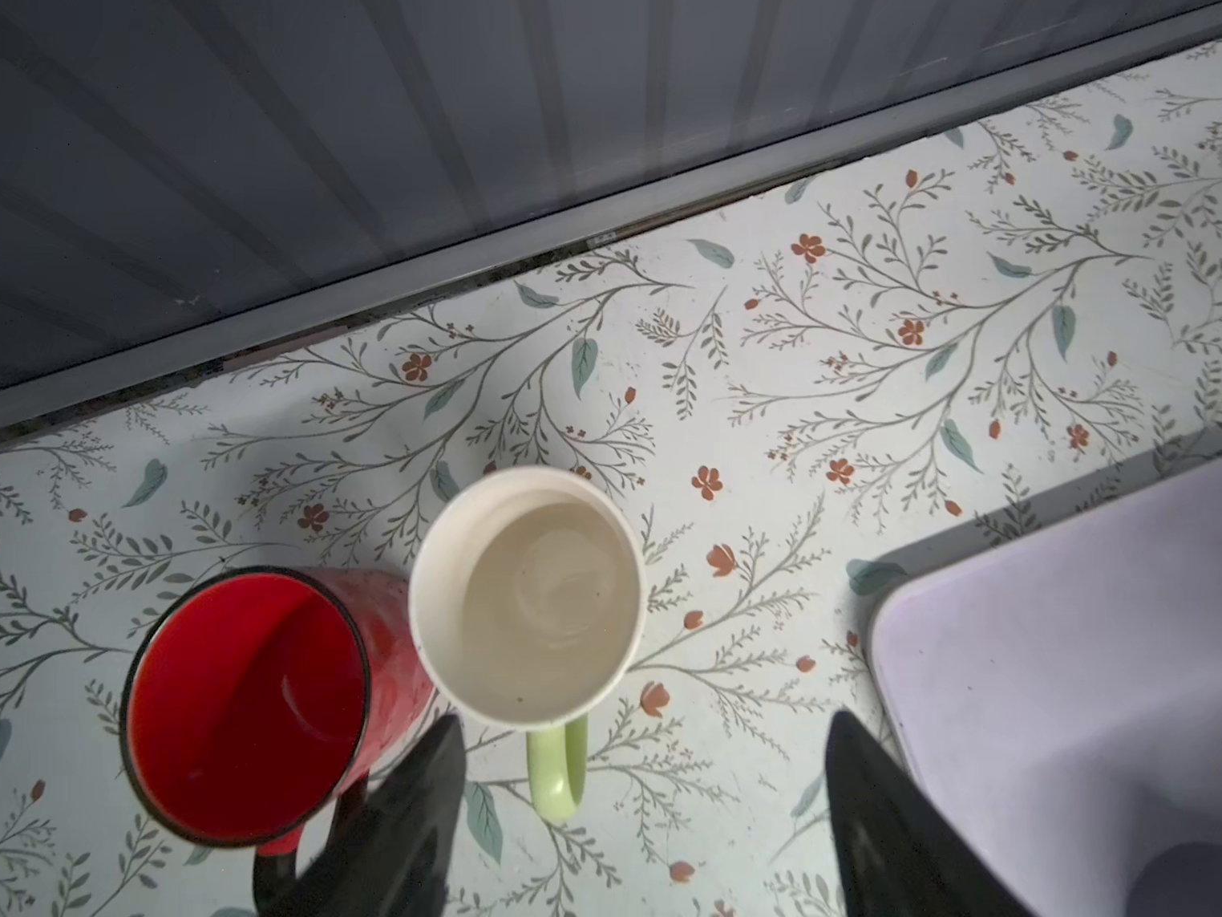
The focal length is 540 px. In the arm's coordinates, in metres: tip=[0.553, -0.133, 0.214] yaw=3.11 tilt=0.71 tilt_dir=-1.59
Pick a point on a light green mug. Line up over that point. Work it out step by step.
Light green mug: at (528, 605)
Where the gripper would land: (642, 635)
Gap right in the image: about -0.059 m
Gap up in the image: about 0.014 m
Image right, in the arm's axes = (cos(yaw), sin(yaw)) = (cos(3.11), sin(3.11)) = (-1.000, 0.032)
Image up, in the arm's axes = (-sin(yaw), cos(yaw)) = (-0.032, -1.000)
Move = gap right * image right + gap up * image up = -0.059 * (-1.000, 0.032) + 0.014 * (-0.032, -1.000) = (0.059, -0.016) m
Target = tip + move = (0.553, -0.133) + (0.059, -0.016) = (0.612, -0.149) m
Distance to move = sqrt(0.059^2 + (-0.016)^2) = 0.061 m
Lined up to begin with (within 0.02 m)? 0.061 >= 0.02, so no
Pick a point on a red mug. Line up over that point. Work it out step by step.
Red mug: at (248, 697)
Where the gripper would land: (642, 635)
Gap right in the image: about -0.178 m
Gap up in the image: about -0.022 m
Image right, in the arm's axes = (cos(yaw), sin(yaw)) = (cos(3.11), sin(3.11)) = (-1.000, 0.032)
Image up, in the arm's axes = (-sin(yaw), cos(yaw)) = (-0.032, -1.000)
Move = gap right * image right + gap up * image up = -0.178 * (-1.000, 0.032) + (-0.022) * (-0.032, -1.000) = (0.179, 0.016) m
Target = tip + move = (0.553, -0.133) + (0.179, 0.016) = (0.732, -0.117) m
Distance to move = sqrt(0.179^2 + 0.016^2) = 0.180 m
Lined up to begin with (within 0.02 m)? 0.180 >= 0.02, so no
